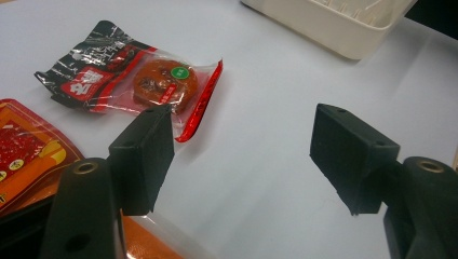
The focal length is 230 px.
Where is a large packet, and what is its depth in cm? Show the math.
Position in the image: (115, 73)
Edge pixels: (65, 55), (207, 105)
Apparent size = √((207 - 65)² + (105 - 55)²) = 151 px
Physical size ≈ 14.9 cm
Distance = focal length · physical size / apparent size = 230 · 14.9 / 151 = 22.7 cm
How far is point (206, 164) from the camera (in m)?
0.195
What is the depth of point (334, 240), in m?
0.173
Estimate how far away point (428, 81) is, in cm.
31.6
